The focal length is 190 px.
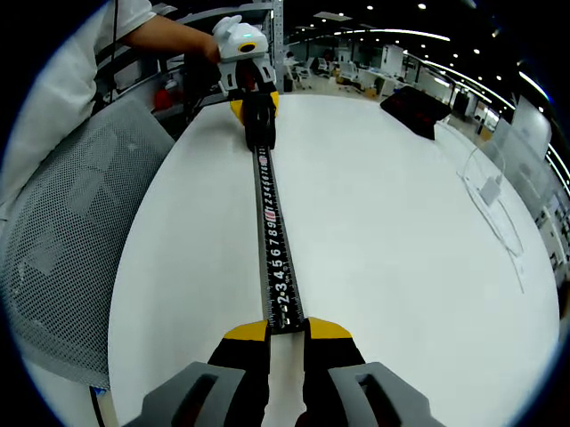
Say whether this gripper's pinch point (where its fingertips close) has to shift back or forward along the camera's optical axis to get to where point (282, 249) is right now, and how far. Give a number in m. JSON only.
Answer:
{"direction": "forward", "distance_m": 0.029}

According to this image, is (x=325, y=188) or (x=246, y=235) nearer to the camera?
(x=246, y=235)

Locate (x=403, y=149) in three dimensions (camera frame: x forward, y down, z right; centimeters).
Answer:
(28.5, -14.3, 21.7)

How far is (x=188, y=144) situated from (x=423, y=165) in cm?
43.9

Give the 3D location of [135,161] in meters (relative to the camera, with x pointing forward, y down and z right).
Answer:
(0.237, -0.112, -0.268)

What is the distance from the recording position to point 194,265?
0.150 metres

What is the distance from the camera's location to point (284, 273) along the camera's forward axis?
0.461 feet

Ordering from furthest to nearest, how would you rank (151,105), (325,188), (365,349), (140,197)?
(151,105)
(140,197)
(325,188)
(365,349)

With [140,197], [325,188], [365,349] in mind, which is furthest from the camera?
[140,197]

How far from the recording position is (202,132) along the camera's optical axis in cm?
34.0

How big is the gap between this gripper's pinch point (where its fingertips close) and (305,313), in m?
0.010

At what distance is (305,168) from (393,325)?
0.202 metres

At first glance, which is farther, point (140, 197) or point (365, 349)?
point (140, 197)

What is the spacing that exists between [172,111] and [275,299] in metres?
1.269

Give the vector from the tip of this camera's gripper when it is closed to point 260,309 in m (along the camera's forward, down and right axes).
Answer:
(0.005, 0.001, -0.025)

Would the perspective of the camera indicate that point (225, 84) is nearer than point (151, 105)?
Yes

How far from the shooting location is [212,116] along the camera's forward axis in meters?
0.410

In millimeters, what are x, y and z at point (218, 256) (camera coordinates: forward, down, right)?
(157, 28, -61)

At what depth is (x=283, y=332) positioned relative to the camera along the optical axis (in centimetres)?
11.1

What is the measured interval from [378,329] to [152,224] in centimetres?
24.9

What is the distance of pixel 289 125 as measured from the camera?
33.3cm

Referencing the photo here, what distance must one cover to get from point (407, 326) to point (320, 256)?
3.95 inches

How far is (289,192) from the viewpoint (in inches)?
8.13

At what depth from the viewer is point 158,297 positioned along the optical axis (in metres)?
0.129

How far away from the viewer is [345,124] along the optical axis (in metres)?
0.338

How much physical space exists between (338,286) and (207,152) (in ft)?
0.917

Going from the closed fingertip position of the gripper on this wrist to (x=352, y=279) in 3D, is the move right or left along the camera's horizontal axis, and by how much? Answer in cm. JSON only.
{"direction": "right", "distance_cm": 4.9}
